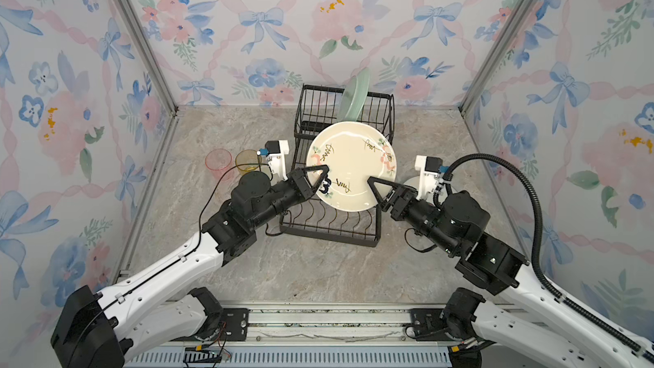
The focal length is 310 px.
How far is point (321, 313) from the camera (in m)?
0.78
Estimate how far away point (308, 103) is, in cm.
93.8
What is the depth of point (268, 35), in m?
1.03
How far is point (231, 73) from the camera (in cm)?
114.2
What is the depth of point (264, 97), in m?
1.23
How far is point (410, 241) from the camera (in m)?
0.89
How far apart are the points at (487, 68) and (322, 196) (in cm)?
83.9
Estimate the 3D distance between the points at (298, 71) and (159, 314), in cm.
85.1
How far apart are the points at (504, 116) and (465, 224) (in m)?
0.72
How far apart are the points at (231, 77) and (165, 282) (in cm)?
82.6
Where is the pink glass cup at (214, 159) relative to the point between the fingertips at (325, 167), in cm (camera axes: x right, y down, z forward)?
-32.9, -0.2, 27.5
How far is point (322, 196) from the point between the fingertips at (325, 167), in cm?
6.8
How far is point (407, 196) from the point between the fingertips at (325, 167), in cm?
18.7
